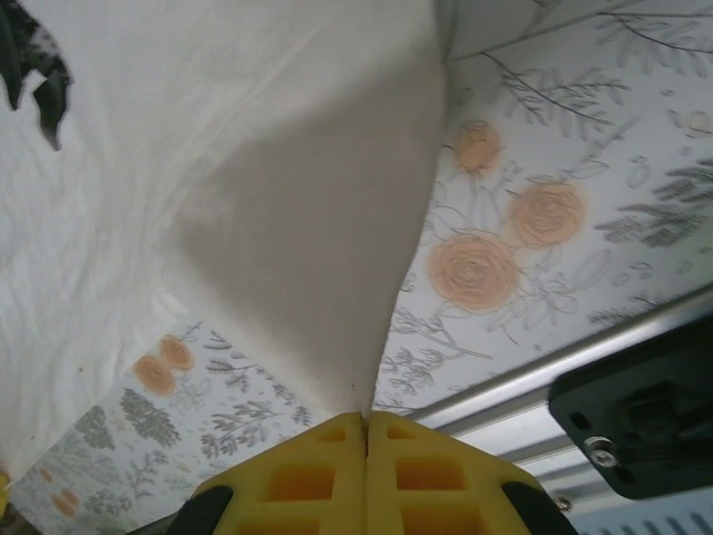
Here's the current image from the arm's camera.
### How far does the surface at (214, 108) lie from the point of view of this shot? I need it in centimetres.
21.1

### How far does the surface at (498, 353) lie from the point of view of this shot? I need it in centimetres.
21.1

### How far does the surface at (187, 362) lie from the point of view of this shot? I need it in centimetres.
30.8

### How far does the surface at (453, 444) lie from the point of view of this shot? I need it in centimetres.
7.4

